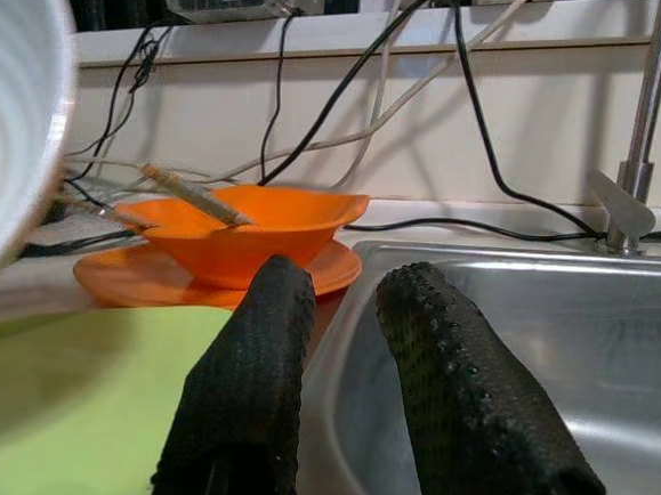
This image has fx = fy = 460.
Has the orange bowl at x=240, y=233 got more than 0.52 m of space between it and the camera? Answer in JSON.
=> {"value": false}
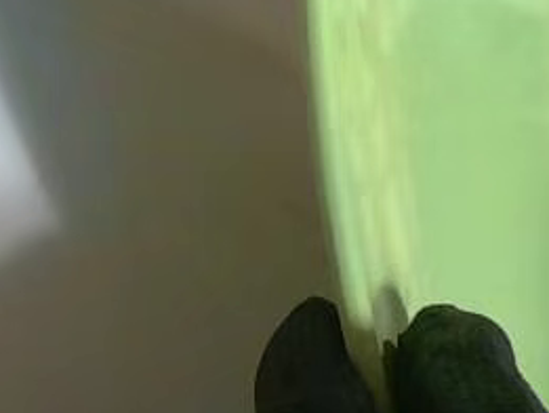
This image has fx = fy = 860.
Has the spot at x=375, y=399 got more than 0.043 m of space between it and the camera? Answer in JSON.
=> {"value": true}
